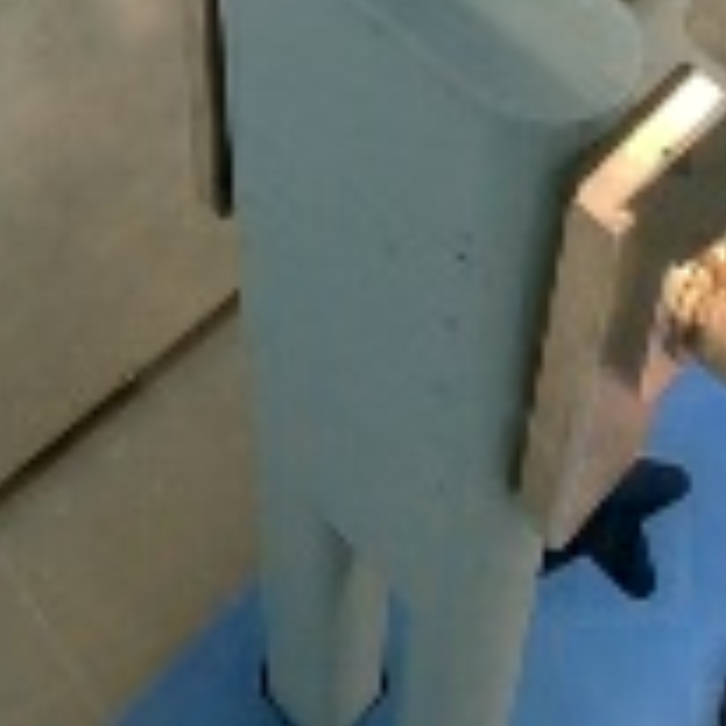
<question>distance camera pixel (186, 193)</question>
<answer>35.1 cm</answer>
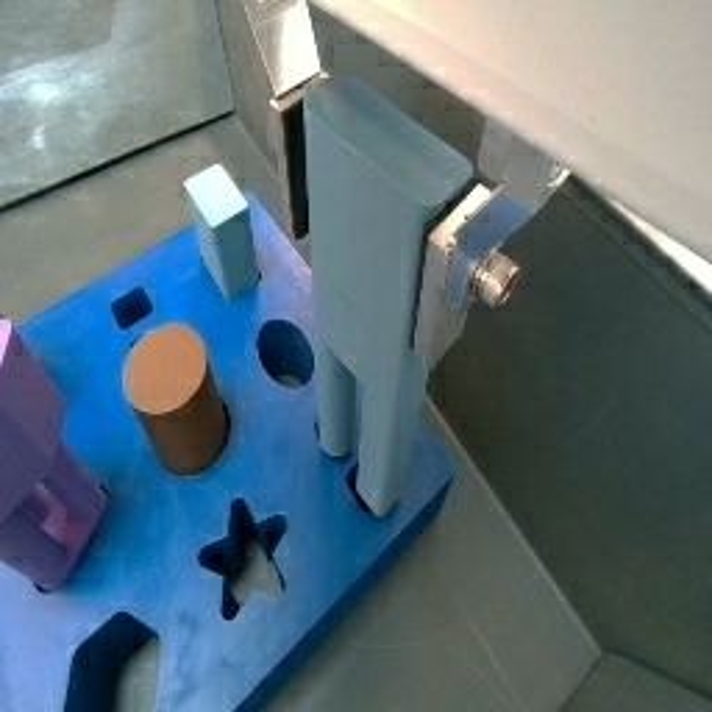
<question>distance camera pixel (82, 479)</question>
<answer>20.6 cm</answer>
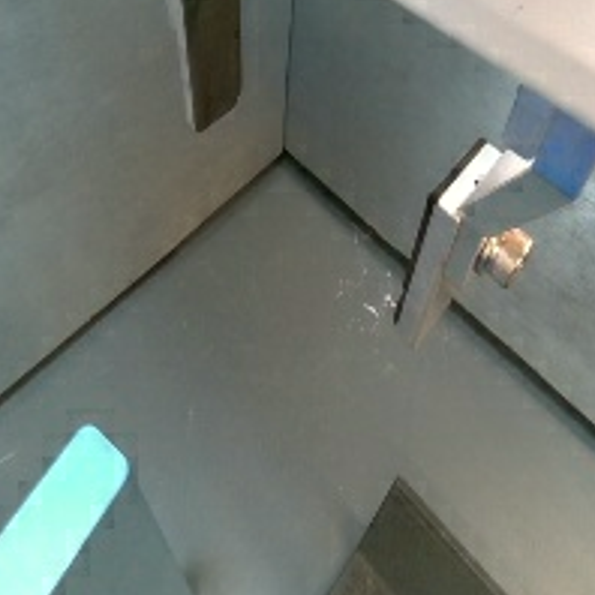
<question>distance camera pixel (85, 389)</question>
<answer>30.8 cm</answer>
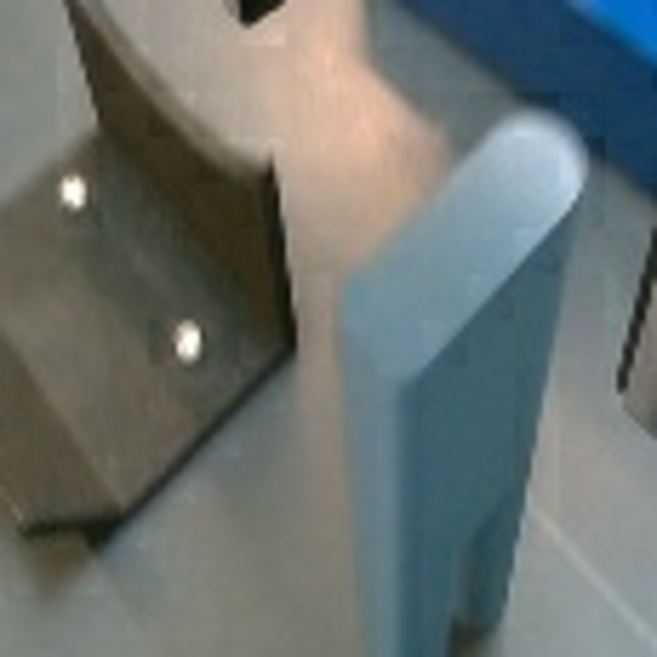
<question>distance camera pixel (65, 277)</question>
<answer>34.6 cm</answer>
